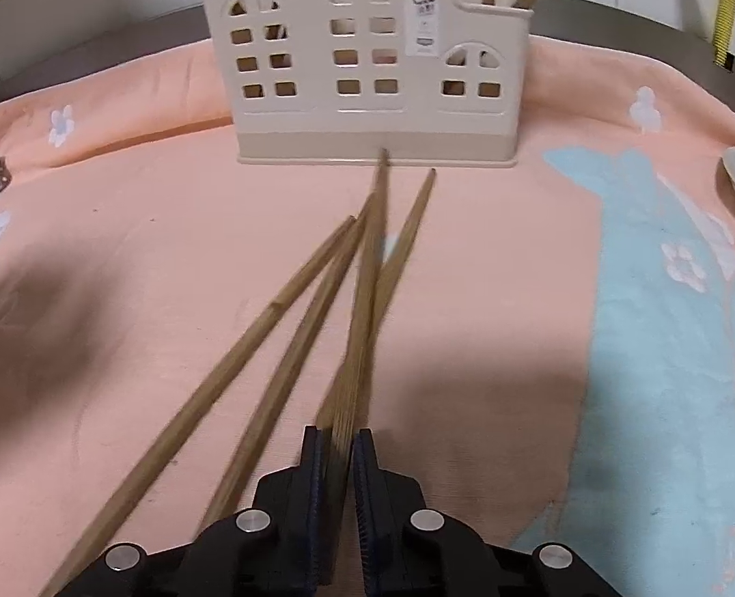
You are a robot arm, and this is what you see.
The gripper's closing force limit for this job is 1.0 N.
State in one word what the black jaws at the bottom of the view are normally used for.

Gripping

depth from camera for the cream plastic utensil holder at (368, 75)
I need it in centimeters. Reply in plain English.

About 22.2 cm.

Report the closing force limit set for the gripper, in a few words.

1.0 N

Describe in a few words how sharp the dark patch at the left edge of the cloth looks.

Blurry, with soft edges

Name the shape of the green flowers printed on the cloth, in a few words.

The flowers are white, not green

